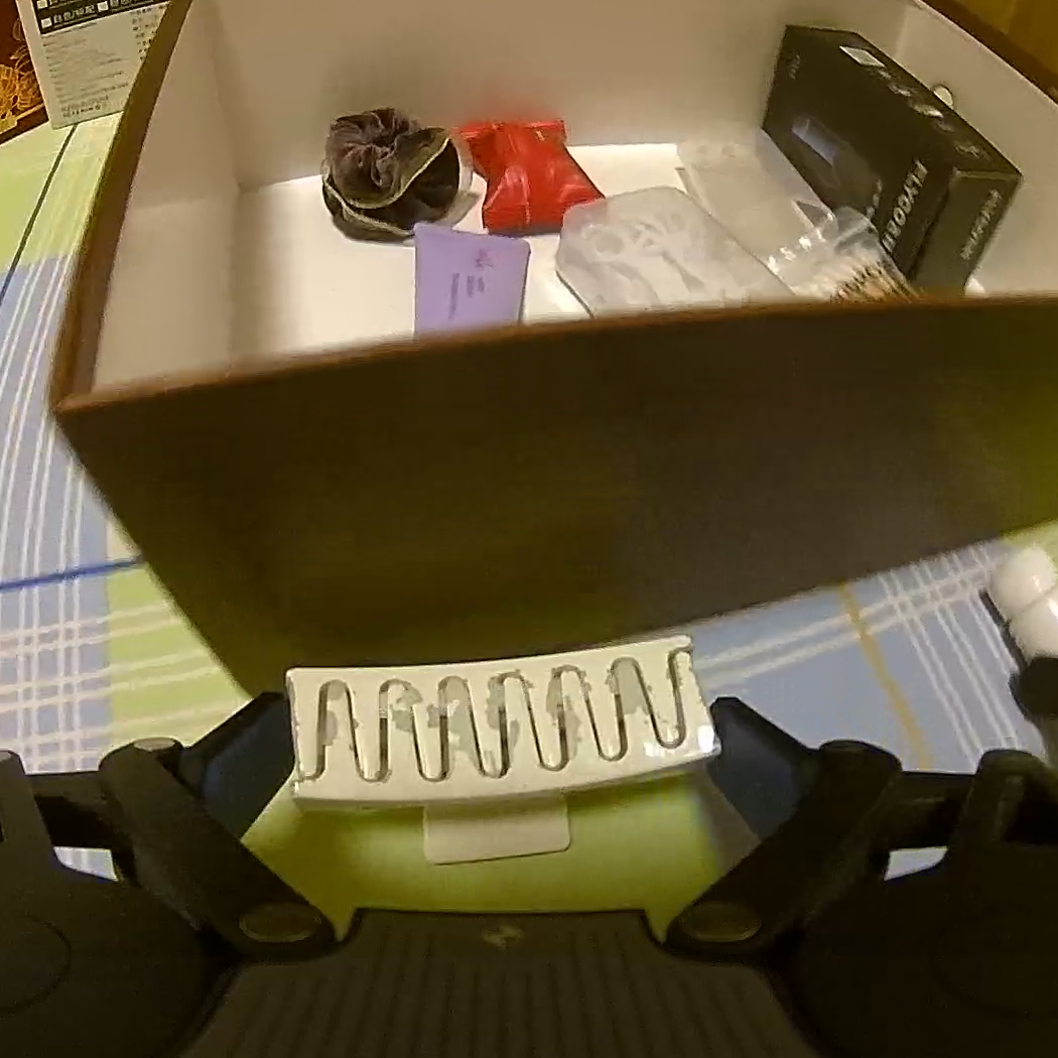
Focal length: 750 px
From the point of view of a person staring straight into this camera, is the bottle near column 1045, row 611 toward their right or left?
Left
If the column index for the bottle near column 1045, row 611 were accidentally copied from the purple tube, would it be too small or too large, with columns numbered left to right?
Too small
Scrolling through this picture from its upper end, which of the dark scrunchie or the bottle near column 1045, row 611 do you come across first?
The dark scrunchie
